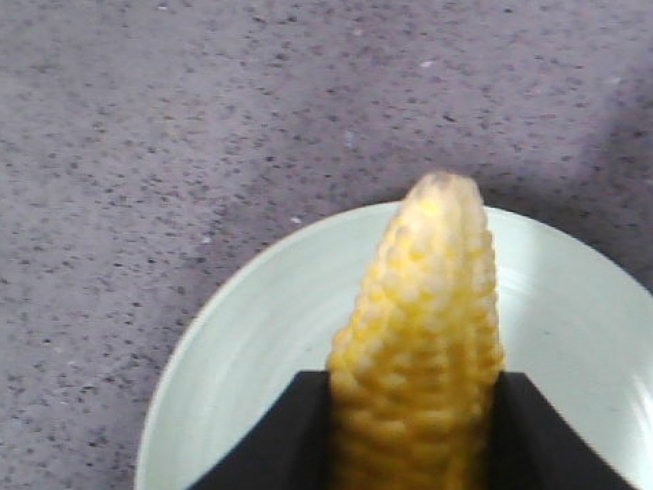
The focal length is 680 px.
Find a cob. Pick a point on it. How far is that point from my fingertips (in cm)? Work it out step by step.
Where the fingertips would meet: pixel (412, 422), depth ≈ 12.0 cm
Cob: pixel (415, 362), depth ≈ 10.3 cm
Ahead = object depth - fingertip depth = 10.3 - 12.0 = -1.7 cm
Right of the fingertips ≈ 0.1 cm
Down from the fingertips ≈ -1.3 cm
Distance = √(ahead² + right² + down²) = √((-1.7)² + 0.1² + (-1.3)²) = 2.1 cm
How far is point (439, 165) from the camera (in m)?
0.253
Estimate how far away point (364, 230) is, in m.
0.231
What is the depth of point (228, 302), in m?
0.229
